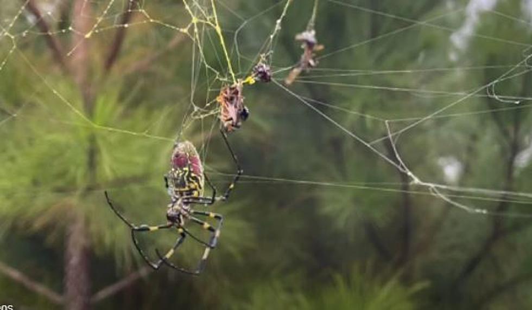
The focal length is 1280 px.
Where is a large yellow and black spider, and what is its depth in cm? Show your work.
Position in the image: (183, 202)
Endpoints: (157, 269), (222, 131)
Size in the image = √((222 − 157)² + (269 − 131)²) = 153 px
Actual size ≈ 4.4 cm
Depth = focal length × actual size ÷ size in the image = 1280 × 4.4 ÷ 153 = 36.8 cm
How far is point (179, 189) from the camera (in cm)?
36.4
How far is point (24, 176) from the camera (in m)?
0.562
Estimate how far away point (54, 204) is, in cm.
56.3
